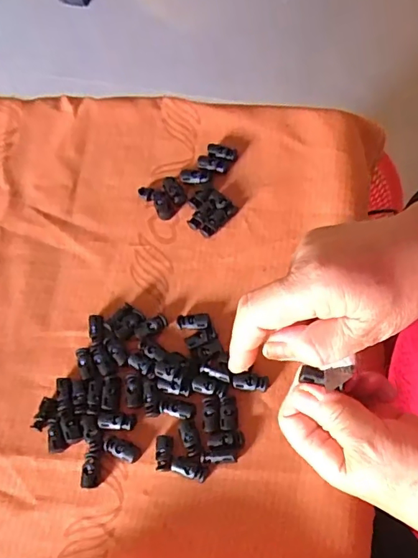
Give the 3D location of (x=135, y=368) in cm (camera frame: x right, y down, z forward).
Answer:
(-5.5, 7.7, 39.8)

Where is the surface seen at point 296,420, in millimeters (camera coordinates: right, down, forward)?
(53, 86, 266)

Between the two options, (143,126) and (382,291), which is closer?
(382,291)

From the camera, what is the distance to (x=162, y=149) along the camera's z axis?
51.1 cm

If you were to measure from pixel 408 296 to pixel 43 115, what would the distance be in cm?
44.0

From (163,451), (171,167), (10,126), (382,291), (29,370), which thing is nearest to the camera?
(382,291)

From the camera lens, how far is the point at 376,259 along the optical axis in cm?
24.5

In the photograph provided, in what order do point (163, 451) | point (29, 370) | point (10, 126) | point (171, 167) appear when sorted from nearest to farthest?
point (163, 451), point (29, 370), point (171, 167), point (10, 126)

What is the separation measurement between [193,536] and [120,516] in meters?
0.060

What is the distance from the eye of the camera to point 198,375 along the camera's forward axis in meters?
0.381

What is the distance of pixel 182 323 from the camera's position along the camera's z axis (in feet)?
1.342

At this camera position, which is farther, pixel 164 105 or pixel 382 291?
pixel 164 105

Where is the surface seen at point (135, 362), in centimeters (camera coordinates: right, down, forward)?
(-5.5, 7.3, 39.8)

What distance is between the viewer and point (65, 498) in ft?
1.210

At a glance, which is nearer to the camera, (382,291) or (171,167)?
(382,291)

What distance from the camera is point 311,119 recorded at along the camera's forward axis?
0.486 m

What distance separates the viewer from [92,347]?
0.413 m

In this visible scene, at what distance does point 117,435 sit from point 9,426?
0.091m

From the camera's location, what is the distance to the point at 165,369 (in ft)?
1.250

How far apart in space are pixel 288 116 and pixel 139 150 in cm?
14.8

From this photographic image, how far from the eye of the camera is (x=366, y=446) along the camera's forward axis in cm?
22.6

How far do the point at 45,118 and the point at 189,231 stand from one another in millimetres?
201

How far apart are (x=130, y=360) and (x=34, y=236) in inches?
6.35
